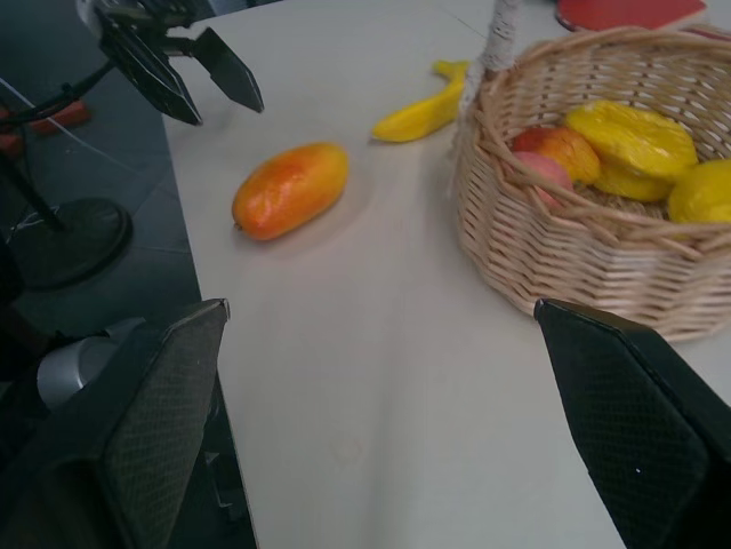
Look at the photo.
Q: Estimate the camera's range to the basket located at column 583, row 230. Report lengths in cm.
A: approx. 23.4 centimetres
Q: Estimate the real-world distance between the basket located at column 583, row 230 and the point at column 674, row 291. Report lengths in cm.
A: approx. 6.0 centimetres
Q: Which has more distance from the camera: the point at column 674, row 291 or the point at column 669, row 173?
A: the point at column 669, row 173
Q: Could you tell me how far apart the point at column 353, row 292 and the point at column 669, row 173 really are? Report lengths in cm.
A: approx. 24.1 centimetres
Q: distance from the point at column 615, row 165 to the point at column 106, row 445? Report lengths in cm.
A: approx. 36.0 centimetres
Q: Camera-wise, the point at column 106, row 445 or the point at column 340, row 324, which is closer?
A: the point at column 106, row 445
Q: how far away is the point at column 567, row 117 from the camera in this shot
Report lengths in cm.
A: approx. 34.2 centimetres
Q: Report the depth value at the point at column 353, row 292. Report lengths in cm.
A: approx. 33.0 centimetres
